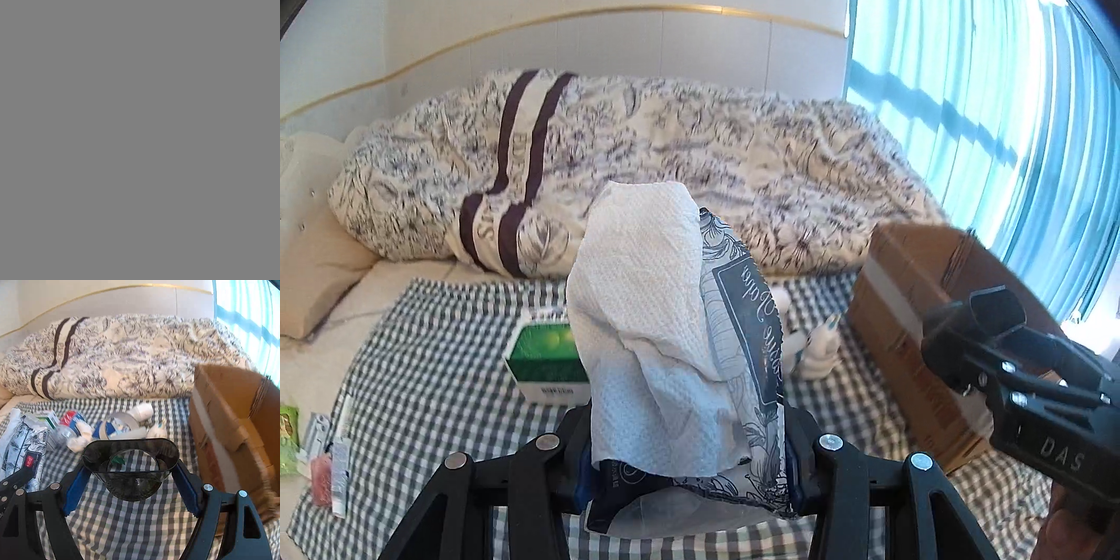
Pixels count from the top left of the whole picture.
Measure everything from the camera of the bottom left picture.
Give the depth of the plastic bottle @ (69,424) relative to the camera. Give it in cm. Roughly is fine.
~28cm
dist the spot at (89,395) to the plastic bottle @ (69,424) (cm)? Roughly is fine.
~16cm
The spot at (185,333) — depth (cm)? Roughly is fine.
~46cm
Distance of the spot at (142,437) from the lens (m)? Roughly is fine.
~0.26m
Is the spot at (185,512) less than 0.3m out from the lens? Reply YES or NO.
YES
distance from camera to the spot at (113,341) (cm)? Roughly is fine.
~56cm
